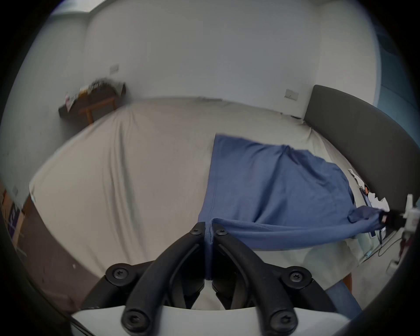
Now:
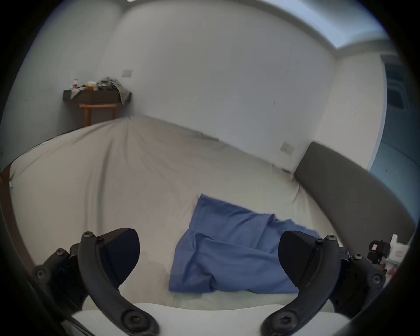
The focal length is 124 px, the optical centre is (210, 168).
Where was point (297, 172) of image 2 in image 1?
[307, 117]
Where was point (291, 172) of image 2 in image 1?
[301, 118]
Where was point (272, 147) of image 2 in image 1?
[275, 95]
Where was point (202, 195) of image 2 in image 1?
[217, 134]
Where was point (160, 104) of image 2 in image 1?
[156, 83]
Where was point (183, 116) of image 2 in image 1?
[181, 86]
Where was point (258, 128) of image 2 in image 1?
[257, 80]
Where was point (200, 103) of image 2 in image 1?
[193, 70]
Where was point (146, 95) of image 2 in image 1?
[139, 80]
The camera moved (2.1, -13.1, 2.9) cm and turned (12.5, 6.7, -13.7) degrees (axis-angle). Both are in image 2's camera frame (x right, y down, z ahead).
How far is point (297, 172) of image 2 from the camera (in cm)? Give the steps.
In image 1: (307, 117)
Lens distortion: too large to triangulate
Depth ~ 129.2 cm
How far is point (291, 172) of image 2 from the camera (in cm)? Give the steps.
In image 1: (301, 118)
Lens distortion: too large to triangulate
Depth ~ 136.4 cm
